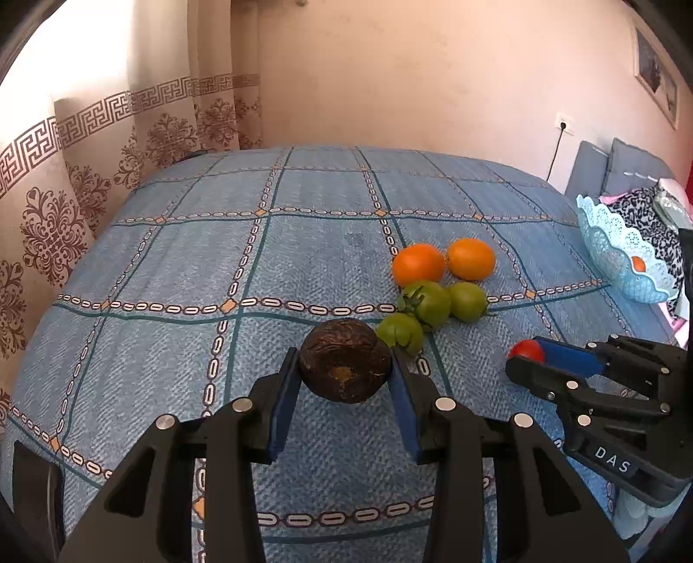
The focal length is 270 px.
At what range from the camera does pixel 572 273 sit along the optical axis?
22.2 centimetres

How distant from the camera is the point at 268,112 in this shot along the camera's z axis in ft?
2.993

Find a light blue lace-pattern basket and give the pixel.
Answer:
(624, 256)

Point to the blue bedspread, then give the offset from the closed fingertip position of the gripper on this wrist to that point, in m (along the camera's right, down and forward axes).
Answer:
(182,269), offset (-0.137, -0.049, 0.066)

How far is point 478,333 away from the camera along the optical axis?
6.80 inches

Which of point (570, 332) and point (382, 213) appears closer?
point (570, 332)

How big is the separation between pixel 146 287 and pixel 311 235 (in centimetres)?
15.5

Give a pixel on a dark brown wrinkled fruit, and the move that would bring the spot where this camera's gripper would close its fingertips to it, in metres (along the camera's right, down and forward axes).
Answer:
(344, 360), offset (0.000, -0.006, -0.031)

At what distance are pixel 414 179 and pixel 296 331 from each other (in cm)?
29.3

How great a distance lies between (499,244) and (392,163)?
236 millimetres

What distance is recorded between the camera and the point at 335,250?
0.226 meters

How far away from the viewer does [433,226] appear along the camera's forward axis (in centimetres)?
26.5

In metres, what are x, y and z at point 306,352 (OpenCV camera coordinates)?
(-0.015, 0.027, 0.104)

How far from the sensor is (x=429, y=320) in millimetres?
157

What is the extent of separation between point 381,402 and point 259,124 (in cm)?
112.1

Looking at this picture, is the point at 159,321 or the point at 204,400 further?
the point at 159,321

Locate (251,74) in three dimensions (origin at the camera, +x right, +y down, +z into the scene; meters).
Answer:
(-0.355, -0.819, 0.744)

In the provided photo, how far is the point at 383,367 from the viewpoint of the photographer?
10.3 centimetres

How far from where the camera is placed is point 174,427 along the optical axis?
58 millimetres

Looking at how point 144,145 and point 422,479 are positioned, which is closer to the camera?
point 422,479
